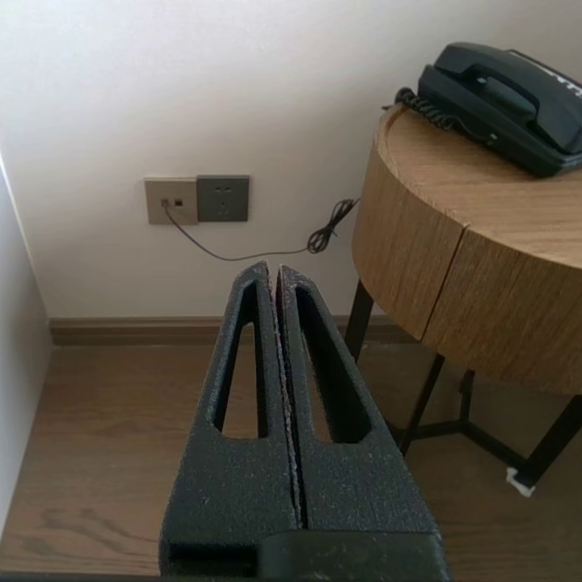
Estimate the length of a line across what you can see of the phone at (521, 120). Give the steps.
True size: about 9.8 cm
Opposite edges: (508, 158), (542, 63)
Size in pixels = sqrt((542 - 508)^2 + (158 - 63)^2) = 101 px
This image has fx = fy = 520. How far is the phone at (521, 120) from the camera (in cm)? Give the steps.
Depth = focal length * true size / size in pixels = 520 * 9.8 / 101 = 50.5 cm
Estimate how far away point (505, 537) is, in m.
0.933
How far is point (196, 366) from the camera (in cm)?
115.9
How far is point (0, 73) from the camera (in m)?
0.746
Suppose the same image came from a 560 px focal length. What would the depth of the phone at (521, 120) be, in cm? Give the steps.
Depth = focal length * true size / size in pixels = 560 * 9.8 / 101 = 54.3 cm
